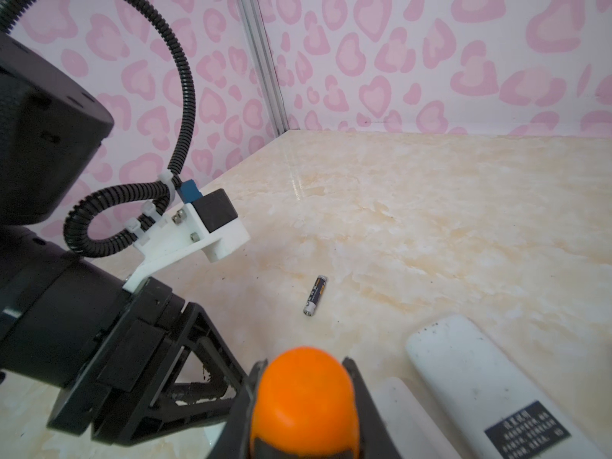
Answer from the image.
Query: How much distance lies between the surface at (340, 163) and the surface at (189, 441), point to point?
Result: 413 millimetres.
Query: Out of the surface at (297, 20) and the surface at (340, 163), which one is the farther away?
Result: The surface at (297, 20).
Query: Say the depth of the surface at (432, 115).
Result: 495 millimetres.
Query: Note to self: check how much farther the surface at (110, 306) is from the camera than the surface at (78, 134).
Result: 28 millimetres.
Query: Is it more than 400 millimetres from the camera to the surface at (464, 227)?
Result: No.
